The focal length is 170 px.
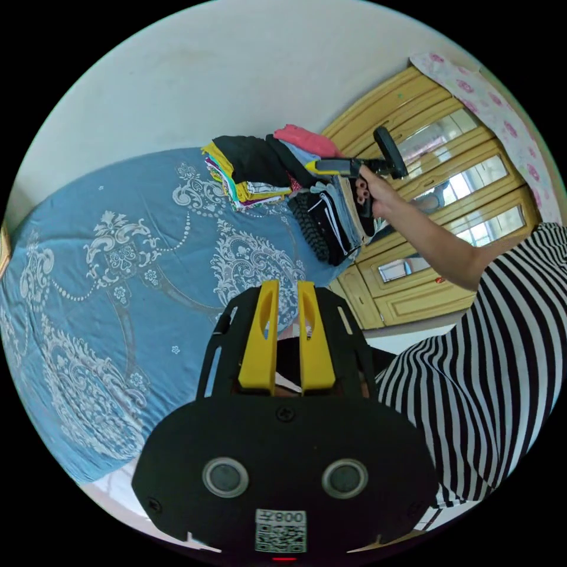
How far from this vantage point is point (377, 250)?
1.407m

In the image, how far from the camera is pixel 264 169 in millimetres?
665

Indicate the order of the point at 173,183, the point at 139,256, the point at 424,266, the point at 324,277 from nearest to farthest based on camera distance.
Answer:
the point at 139,256 < the point at 173,183 < the point at 324,277 < the point at 424,266

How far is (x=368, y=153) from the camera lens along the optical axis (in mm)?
962

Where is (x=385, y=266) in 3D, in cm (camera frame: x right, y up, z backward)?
(96.2, 22.0, -142.0)

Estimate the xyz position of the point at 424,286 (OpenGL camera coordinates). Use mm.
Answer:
(1320, 20, -1255)

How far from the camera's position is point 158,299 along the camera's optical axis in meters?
0.458

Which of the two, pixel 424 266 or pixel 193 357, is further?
pixel 424 266

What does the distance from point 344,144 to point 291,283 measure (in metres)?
1.265

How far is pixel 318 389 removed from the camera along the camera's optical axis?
62 mm

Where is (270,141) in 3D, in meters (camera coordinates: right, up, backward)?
(-0.099, 0.921, -0.792)

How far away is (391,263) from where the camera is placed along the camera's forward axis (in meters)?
1.380

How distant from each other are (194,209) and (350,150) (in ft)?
4.188

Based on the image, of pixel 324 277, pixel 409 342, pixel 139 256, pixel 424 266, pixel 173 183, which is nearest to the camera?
pixel 139 256

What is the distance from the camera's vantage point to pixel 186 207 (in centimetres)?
58.9

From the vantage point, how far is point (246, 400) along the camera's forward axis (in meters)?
0.051

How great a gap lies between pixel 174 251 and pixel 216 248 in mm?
169

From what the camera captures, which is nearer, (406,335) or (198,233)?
(198,233)

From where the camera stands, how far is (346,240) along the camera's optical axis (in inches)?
34.56

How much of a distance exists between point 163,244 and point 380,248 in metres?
1.619

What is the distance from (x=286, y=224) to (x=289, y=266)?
0.271m

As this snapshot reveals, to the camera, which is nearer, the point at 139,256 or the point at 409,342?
the point at 139,256

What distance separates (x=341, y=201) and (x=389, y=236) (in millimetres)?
820
